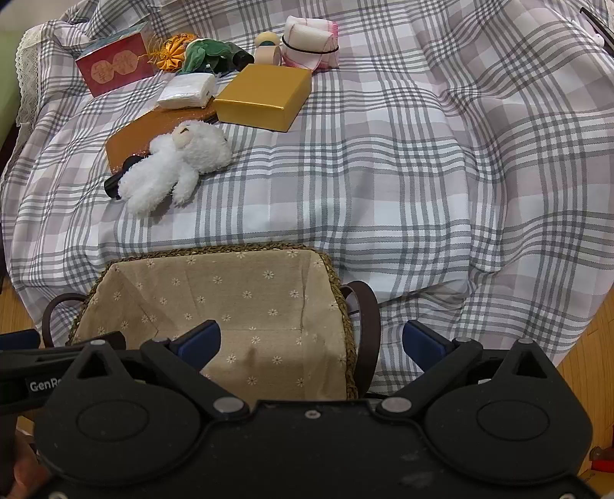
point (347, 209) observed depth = 24.2 cm
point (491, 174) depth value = 25.0 cm
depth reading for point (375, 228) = 24.6 cm
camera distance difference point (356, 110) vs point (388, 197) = 3.9 cm
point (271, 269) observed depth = 25.8 cm
